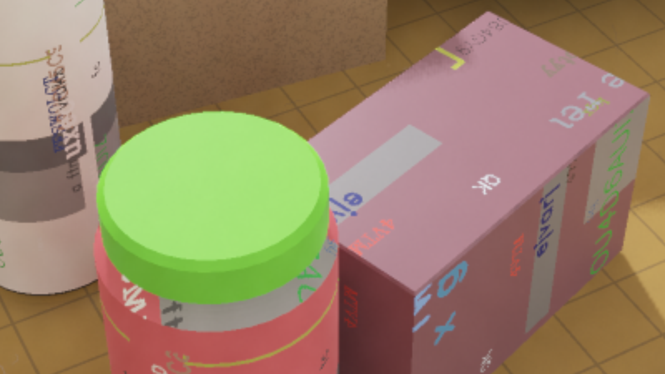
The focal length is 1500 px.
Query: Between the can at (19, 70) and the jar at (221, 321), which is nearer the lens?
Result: The jar
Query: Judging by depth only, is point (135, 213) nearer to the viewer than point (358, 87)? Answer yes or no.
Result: Yes
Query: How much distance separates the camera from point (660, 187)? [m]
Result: 0.536 m
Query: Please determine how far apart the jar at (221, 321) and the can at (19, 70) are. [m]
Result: 0.112 m
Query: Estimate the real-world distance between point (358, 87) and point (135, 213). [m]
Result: 0.226 m
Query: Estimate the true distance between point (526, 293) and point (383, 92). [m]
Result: 0.076 m
